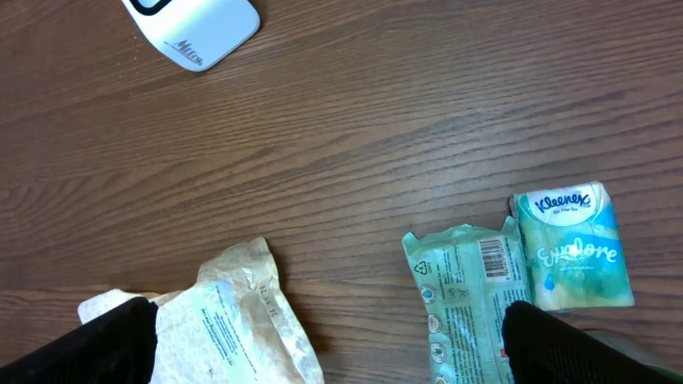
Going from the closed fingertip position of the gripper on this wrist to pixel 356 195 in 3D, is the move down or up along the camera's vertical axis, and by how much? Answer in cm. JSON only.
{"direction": "up", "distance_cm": 3.0}

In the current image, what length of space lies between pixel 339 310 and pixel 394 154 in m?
0.134

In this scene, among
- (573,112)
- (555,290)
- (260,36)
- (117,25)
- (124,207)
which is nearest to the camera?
(555,290)

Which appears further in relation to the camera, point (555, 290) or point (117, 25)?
point (117, 25)

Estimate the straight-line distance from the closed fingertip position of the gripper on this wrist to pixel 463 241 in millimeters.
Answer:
167

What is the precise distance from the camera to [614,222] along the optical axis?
204 millimetres

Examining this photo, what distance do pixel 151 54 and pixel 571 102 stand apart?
0.394 m

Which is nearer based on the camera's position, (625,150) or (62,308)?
(625,150)

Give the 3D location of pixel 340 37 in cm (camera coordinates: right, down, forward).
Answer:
(0.2, -13.2, 29.8)

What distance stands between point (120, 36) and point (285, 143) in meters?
0.251

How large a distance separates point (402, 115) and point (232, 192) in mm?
168

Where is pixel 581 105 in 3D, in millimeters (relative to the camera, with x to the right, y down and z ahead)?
(167, -59, 236)

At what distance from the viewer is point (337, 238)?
11.21 inches

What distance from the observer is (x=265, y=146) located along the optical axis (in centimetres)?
31.4

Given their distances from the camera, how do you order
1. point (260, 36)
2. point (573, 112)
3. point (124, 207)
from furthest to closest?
point (124, 207), point (260, 36), point (573, 112)

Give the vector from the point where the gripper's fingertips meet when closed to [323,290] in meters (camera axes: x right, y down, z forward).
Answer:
(-0.012, 0.048, 0.190)

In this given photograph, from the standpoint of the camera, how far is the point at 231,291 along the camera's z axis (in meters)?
0.259

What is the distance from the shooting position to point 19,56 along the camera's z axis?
0.441 metres

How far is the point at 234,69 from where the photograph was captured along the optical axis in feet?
1.086

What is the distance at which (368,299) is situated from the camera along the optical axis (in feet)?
0.895

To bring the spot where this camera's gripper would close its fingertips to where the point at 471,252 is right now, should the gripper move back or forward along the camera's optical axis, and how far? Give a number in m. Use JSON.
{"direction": "forward", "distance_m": 0.137}

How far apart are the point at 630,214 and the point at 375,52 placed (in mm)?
215

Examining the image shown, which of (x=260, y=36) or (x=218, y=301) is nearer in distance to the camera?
(x=218, y=301)

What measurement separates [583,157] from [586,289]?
8.9 centimetres

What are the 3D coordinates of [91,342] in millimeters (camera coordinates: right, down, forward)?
(-51, 31, 70)

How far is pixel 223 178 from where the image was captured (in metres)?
0.325

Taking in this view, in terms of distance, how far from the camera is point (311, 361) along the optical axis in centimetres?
25.3
